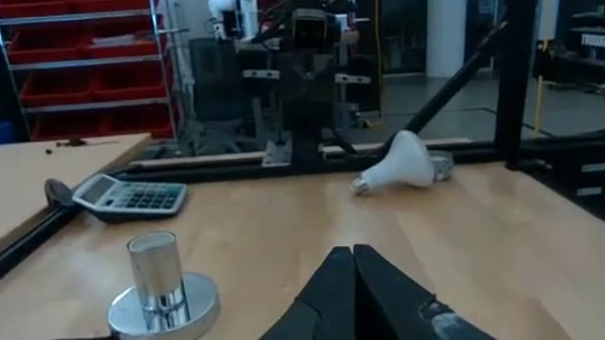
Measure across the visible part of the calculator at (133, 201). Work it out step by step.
True size: about 14.8 cm
Endpoints: (73, 194), (179, 207)
Size in pixels = sqrt((179 - 73)^2 + (207 - 194)^2) = 107 px
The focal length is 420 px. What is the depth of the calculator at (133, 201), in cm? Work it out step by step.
Distance from the camera = focal length * true size / size in pixels = 420 * 14.8 / 107 = 58.1 cm
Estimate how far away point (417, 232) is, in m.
0.53
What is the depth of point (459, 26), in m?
5.37
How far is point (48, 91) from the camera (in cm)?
327.5
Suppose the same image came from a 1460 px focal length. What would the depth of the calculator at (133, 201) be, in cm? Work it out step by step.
Distance from the camera = focal length * true size / size in pixels = 1460 * 14.8 / 107 = 201.9 cm
